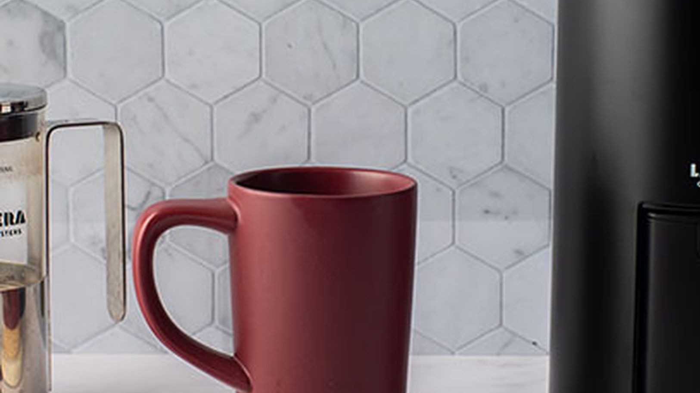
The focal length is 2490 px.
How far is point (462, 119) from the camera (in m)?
1.22
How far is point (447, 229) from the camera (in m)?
1.23
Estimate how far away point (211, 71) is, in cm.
120.5
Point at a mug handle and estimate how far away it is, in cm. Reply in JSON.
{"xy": [149, 290], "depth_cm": 102.7}
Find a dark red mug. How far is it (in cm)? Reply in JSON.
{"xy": [304, 301], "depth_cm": 101.7}
